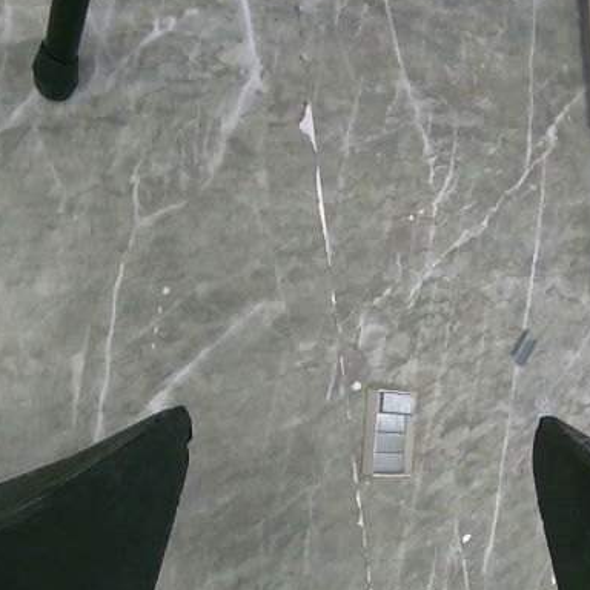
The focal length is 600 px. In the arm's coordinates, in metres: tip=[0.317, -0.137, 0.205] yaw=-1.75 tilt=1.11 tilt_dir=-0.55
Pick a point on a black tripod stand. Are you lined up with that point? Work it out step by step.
Black tripod stand: pixel (56, 62)
Going straight down, the gripper lands at: (149, 419)
Error right in the image ≈ -0.056 m
Error up in the image ≈ 0.158 m
Image right, in the arm's axes = (cos(yaw), sin(yaw)) = (cos(-1.75), sin(-1.75)) = (-0.178, -0.984)
Image up, in the arm's axes = (-sin(yaw), cos(yaw)) = (0.984, -0.178)
Move = error right × image right + error up × image up = -0.056 × (-0.178, -0.984) + 0.158 × (0.984, -0.178) = (0.165, 0.027) m
New position = tip + move = (0.317, -0.137) + (0.165, 0.027) = (0.482, -0.110) m
Length of the move = √(0.165² + 0.027²) = 0.167 m
Lined up (within 0.02 m)? 0.167 ≥ 0.02, so no
